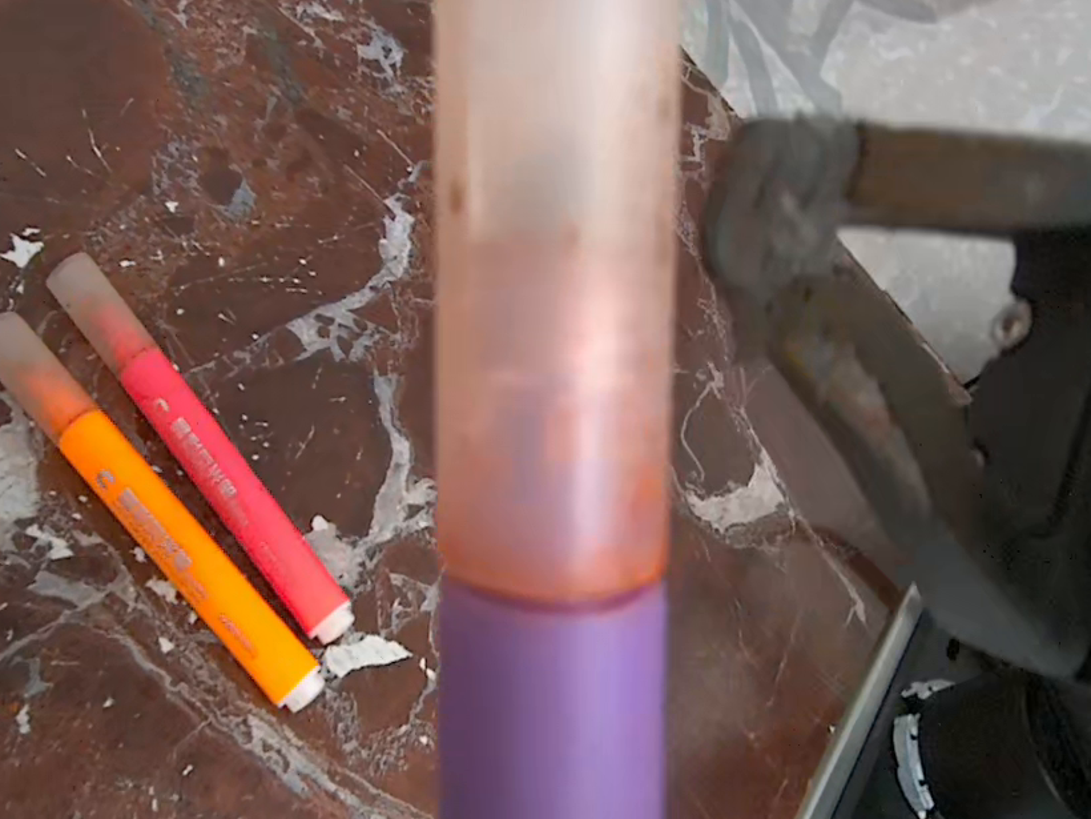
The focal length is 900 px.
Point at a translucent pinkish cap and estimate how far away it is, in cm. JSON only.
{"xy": [80, 289], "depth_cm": 27.2}
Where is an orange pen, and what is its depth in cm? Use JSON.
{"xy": [9, 344], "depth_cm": 25.3}
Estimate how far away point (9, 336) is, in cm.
25.3
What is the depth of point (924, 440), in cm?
10.4
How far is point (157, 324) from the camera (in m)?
0.29
